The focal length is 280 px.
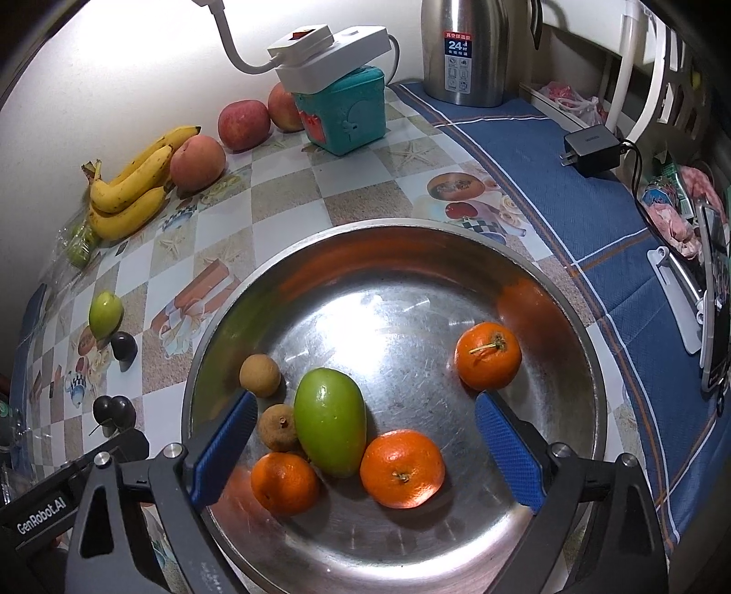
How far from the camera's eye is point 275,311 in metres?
0.17

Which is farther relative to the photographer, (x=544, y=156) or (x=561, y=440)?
(x=544, y=156)

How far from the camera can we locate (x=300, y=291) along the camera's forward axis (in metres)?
0.18

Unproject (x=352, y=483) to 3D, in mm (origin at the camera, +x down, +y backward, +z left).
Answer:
(95, -137, 6)

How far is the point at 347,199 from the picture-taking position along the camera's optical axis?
0.23m

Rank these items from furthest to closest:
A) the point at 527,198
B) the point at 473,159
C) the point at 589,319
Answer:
the point at 473,159
the point at 527,198
the point at 589,319

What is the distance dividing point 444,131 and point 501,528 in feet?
1.20

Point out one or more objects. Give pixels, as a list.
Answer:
- steel kettle (464,50)

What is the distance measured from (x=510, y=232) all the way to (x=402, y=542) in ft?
0.74

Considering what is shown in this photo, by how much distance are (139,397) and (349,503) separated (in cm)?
19.4

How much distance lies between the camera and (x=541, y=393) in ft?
0.45

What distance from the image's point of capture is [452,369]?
0.16 m

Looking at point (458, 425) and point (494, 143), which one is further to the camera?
point (494, 143)

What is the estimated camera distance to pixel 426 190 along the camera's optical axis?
220 millimetres

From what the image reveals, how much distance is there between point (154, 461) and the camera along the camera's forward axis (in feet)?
0.19

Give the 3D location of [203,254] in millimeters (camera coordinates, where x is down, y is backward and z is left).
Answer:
(-56, -227, 149)

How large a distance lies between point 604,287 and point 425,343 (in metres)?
0.16

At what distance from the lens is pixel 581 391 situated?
0.11 meters
